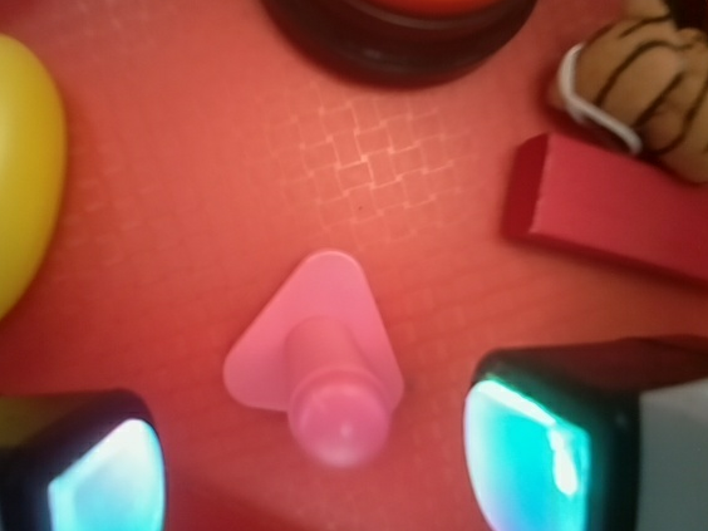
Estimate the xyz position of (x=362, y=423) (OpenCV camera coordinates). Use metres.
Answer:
(0.001, 0.026, 0.068)

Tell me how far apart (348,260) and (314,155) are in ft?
0.108

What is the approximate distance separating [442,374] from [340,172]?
0.224ft

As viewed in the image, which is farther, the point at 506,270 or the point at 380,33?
the point at 506,270

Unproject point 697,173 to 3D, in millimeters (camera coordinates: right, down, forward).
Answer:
(98, -26, 116)

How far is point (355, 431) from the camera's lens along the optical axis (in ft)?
0.222

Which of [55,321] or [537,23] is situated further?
[537,23]

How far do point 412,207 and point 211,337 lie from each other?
0.070 meters

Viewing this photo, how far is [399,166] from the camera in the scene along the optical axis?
0.124 meters

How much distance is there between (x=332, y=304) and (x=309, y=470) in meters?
0.053

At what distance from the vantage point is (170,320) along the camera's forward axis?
114 millimetres

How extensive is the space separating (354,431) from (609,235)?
0.096 meters

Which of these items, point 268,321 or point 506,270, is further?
point 506,270

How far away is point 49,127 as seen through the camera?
95mm

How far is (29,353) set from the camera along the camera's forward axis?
4.23 inches

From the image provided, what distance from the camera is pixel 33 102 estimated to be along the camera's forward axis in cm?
9.1

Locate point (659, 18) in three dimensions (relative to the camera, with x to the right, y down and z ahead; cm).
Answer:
(8.4, -6.7, 10.7)

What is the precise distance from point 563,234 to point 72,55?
0.147 m

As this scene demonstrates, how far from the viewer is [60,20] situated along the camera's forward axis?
0.347 feet

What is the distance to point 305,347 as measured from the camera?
0.293ft

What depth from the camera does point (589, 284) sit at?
0.446 ft
